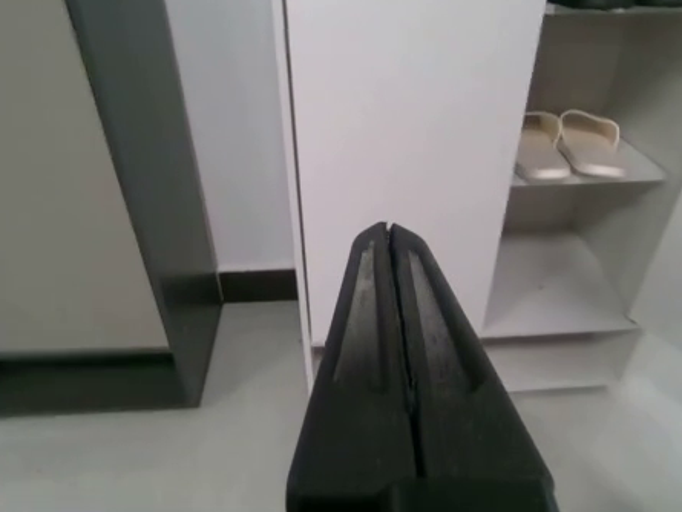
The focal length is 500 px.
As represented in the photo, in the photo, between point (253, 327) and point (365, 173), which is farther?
point (253, 327)

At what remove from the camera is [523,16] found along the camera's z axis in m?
0.465

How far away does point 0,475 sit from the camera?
2.344 ft

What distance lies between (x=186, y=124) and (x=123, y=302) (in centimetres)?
27.6

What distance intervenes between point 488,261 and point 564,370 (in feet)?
0.936

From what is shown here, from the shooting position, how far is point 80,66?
469 mm

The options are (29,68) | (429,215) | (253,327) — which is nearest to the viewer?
(29,68)

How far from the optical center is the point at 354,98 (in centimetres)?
50.1

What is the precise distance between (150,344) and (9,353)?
185 mm

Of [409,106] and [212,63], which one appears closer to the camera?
[409,106]

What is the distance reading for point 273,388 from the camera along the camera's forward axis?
31.96 inches

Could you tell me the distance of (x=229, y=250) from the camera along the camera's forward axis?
35.81 inches

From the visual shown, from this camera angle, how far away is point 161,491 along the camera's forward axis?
0.699 meters

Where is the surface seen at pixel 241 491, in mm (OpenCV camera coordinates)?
(-137, 321, 701)

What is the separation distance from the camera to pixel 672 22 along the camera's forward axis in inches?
24.58

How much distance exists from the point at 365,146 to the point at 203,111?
1.115 feet

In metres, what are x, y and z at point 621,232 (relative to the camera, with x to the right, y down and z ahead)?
(0.407, -0.035, 0.747)

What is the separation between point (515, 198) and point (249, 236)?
17.85 inches

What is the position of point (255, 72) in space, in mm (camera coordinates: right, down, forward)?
(-122, -258, 732)

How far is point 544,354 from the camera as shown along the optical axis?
2.635 ft

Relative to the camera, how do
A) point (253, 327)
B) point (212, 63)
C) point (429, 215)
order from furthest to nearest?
point (253, 327) → point (212, 63) → point (429, 215)

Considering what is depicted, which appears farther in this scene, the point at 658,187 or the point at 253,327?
the point at 253,327

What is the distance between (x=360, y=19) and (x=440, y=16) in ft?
0.234
